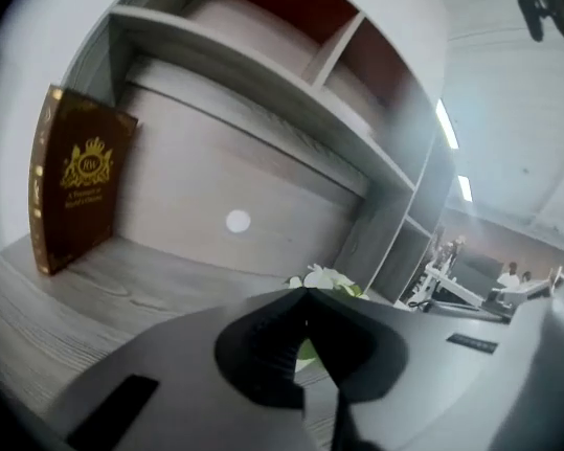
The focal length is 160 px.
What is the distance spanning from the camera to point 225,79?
18.0cm

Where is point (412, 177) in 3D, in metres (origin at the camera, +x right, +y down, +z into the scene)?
(0.302, -0.109, 0.282)

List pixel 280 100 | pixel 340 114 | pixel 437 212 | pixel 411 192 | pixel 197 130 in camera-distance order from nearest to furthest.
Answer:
1. pixel 340 114
2. pixel 280 100
3. pixel 197 130
4. pixel 411 192
5. pixel 437 212

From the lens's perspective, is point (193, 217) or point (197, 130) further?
point (193, 217)

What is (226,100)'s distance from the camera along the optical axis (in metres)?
0.220

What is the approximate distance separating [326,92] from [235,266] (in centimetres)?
44.5

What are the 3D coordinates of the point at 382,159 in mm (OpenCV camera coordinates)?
(171, -113, 223)

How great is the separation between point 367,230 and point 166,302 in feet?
1.441

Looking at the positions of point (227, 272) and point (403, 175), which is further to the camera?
point (227, 272)

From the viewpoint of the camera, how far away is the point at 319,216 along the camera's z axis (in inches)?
14.97

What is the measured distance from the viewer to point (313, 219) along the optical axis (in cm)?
37.8

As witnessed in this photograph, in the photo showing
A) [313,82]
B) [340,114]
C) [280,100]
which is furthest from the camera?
[280,100]

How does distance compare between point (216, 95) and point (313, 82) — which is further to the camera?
point (216, 95)

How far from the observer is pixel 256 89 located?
184 millimetres

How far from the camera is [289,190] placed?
33.2 centimetres

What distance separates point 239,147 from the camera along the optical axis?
10.56 inches

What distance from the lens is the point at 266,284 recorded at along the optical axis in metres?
0.360

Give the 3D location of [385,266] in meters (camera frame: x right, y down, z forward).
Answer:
(0.394, 0.166, 0.526)

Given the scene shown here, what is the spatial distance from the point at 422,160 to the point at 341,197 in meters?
0.221

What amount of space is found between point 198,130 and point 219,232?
19.8cm

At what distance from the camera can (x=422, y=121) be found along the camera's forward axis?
265 millimetres

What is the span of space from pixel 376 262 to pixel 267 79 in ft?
1.328

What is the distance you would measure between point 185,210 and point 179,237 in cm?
5.7
